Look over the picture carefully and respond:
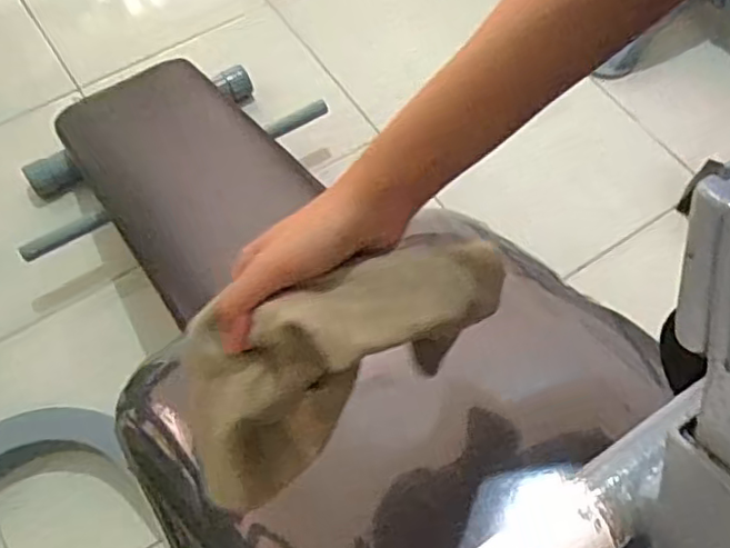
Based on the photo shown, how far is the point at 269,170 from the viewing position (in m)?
1.299

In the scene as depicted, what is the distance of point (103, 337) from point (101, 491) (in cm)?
26.6

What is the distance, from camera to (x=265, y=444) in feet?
1.213

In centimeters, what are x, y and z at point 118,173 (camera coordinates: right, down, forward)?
(-42.1, -17.0, 122.0)

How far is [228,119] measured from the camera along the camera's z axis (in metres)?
1.256

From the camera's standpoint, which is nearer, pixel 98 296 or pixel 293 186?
pixel 98 296

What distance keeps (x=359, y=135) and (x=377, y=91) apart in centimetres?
38.8

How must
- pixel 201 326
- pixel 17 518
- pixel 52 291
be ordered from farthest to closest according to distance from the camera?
1. pixel 52 291
2. pixel 17 518
3. pixel 201 326

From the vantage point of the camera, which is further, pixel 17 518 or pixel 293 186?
pixel 293 186

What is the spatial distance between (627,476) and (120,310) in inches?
39.30

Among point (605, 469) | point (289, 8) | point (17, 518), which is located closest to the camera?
point (605, 469)

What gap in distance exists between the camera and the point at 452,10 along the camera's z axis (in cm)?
154.9

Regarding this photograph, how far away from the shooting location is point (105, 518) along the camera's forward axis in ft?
3.067

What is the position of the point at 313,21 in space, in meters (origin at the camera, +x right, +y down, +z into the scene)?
(-0.103, -0.512, 1.451)

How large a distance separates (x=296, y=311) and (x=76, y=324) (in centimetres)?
87.9

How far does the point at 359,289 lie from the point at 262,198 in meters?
0.974

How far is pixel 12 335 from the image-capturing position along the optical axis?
1078 millimetres

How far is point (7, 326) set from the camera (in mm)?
1074

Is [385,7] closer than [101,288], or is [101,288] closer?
[101,288]

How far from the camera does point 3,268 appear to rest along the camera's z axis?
1104 millimetres

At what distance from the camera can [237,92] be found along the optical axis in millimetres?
1232

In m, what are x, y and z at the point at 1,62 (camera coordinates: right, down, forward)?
(-0.778, -0.451, 1.550)

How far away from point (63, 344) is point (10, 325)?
0.260ft
